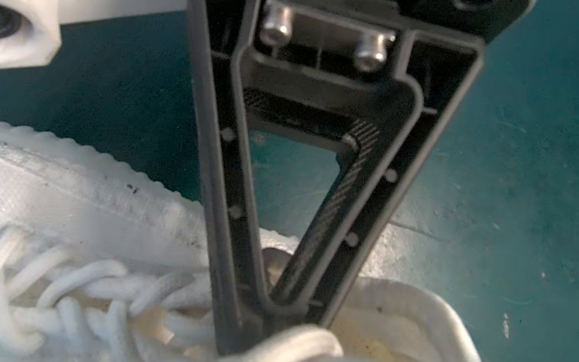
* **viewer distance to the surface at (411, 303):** 100mm
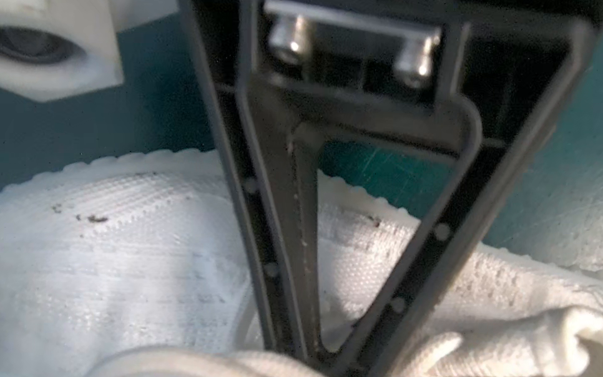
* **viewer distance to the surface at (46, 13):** 102mm
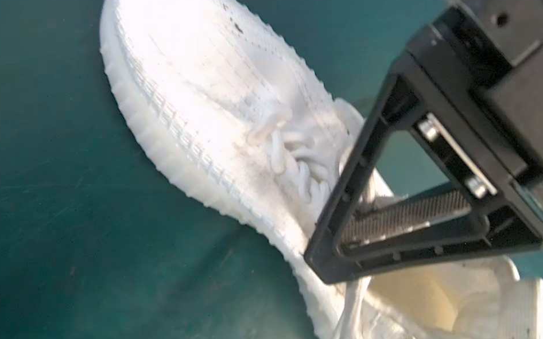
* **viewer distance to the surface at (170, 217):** 196mm
